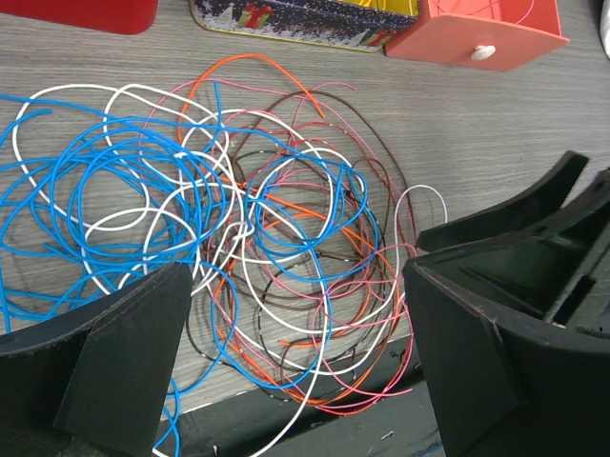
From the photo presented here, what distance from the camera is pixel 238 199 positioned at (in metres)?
0.24

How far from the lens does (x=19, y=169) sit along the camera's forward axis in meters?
0.21

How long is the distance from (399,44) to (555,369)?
321 mm

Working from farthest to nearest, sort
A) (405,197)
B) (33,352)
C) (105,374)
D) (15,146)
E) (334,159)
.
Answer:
(405,197)
(334,159)
(15,146)
(105,374)
(33,352)

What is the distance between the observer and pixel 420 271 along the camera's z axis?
0.435ft

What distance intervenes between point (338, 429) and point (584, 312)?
0.19 m

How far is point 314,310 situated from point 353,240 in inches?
2.54

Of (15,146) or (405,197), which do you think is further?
(405,197)

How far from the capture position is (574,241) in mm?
187

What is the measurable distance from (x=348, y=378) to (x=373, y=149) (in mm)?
191

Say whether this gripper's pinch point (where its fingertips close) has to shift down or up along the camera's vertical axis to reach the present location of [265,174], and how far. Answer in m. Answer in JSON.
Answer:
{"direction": "up", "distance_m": 0.059}

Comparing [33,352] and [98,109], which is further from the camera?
[98,109]

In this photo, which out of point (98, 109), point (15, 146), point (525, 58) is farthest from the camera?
point (525, 58)

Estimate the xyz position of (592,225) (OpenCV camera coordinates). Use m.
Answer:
(0.141, -0.003, 0.182)

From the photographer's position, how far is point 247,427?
10.71 inches

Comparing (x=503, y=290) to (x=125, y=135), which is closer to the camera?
(x=503, y=290)

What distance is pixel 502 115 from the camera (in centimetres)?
41.6

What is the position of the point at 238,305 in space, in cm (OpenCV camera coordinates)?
(-4.6, 5.1, 25.8)

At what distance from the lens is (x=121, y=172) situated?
0.745 feet

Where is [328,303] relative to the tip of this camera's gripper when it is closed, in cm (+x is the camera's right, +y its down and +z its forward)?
(2.0, 3.6, 13.2)

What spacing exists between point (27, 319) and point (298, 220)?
0.578ft

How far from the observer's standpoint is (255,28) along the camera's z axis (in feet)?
0.89

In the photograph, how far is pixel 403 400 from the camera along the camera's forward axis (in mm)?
319

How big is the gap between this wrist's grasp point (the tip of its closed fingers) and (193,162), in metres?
0.12

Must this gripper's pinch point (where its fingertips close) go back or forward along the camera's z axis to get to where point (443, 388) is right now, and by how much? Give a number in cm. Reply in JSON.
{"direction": "back", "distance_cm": 3.8}

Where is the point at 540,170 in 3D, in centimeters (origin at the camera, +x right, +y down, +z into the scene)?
(27.9, -7.1, 44.0)

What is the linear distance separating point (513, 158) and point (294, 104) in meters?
0.27
